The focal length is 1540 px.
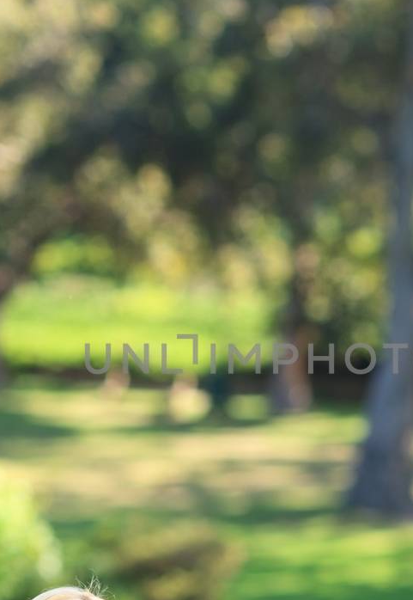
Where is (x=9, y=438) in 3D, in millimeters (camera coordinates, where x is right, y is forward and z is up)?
(-3687, 29007, -2606)

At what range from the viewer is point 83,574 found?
12295 millimetres

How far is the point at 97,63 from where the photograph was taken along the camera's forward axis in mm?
29146

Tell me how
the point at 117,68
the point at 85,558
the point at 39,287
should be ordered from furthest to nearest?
the point at 39,287, the point at 117,68, the point at 85,558

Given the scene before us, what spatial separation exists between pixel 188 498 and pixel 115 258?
7838 mm

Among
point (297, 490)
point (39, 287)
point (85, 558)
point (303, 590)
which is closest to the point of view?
point (85, 558)

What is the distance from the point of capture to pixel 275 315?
1244 inches

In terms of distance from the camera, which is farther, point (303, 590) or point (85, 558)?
point (303, 590)

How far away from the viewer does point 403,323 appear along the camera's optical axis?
21.0 metres

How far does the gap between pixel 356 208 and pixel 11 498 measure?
51.2 feet

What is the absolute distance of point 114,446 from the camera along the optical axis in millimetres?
28315

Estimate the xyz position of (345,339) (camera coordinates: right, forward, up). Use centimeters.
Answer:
(279, 3077, -78)

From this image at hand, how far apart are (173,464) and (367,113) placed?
7.42 metres

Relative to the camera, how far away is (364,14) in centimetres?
2124

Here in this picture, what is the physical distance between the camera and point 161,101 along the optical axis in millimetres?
26025

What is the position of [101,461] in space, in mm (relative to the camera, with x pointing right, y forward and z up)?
(-1859, 27363, -2862)

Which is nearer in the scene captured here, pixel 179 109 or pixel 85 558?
pixel 85 558

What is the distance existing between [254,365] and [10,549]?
19298mm

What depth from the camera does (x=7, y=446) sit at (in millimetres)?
28408

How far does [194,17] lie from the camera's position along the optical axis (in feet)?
87.7

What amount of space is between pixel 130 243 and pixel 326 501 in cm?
864

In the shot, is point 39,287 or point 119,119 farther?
point 39,287

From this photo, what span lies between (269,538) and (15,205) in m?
12.5
